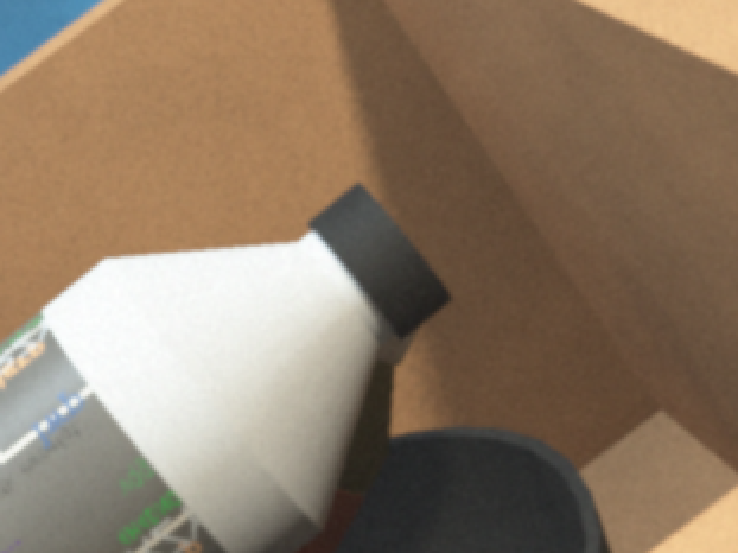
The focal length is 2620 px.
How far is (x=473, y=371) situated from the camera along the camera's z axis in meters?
0.651

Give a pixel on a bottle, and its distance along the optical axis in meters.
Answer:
(46, 530), 0.482 meters

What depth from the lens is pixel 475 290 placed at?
25.41 inches

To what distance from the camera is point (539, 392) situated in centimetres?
65.7

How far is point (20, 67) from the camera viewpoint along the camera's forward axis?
0.611m
